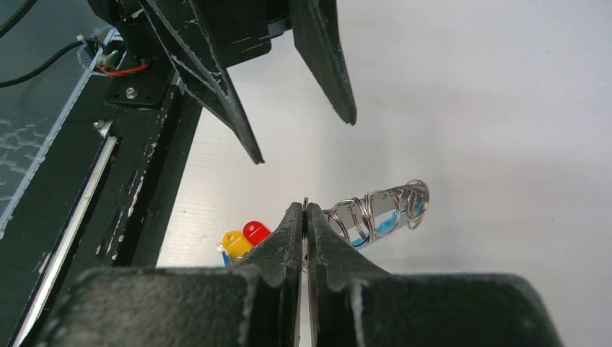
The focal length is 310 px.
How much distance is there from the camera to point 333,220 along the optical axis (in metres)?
0.152

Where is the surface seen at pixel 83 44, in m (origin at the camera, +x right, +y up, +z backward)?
(-0.317, 0.182, -0.432)

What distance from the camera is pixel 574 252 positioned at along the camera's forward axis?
318 millimetres

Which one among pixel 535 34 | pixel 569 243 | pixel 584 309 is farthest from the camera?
pixel 535 34

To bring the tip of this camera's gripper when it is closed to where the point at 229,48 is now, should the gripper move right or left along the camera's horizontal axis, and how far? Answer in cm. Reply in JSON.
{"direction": "left", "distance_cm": 4.6}

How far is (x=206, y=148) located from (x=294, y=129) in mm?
107

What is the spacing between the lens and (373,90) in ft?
1.359

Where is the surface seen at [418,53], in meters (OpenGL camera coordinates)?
(0.160, 0.175, -0.451)

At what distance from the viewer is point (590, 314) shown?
290 mm

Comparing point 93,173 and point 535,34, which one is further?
point 535,34

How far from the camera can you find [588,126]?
397 millimetres

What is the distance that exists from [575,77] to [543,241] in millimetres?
272

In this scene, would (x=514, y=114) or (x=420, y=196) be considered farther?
(x=514, y=114)

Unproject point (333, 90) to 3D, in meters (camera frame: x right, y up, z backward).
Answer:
(0.013, 0.044, -0.162)

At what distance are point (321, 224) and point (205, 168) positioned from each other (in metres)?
0.271

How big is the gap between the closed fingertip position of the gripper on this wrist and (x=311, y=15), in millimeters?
94

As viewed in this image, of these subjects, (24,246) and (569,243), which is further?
(569,243)

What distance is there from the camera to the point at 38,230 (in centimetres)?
30.9

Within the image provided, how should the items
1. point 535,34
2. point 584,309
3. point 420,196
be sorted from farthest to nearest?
point 535,34 > point 584,309 > point 420,196

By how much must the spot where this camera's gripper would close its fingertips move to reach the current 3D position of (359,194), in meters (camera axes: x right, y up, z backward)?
(0.057, -0.005, -0.193)

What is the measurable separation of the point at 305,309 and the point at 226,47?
6.49 inches

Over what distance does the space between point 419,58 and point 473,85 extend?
3.27 inches

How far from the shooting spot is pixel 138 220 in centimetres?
32.9

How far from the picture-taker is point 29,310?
10.88 inches

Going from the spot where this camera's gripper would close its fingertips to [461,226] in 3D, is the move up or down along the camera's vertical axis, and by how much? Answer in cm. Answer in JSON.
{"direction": "down", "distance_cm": 3.9}

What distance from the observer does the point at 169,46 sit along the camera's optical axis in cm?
16.8

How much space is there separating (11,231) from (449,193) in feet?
1.498
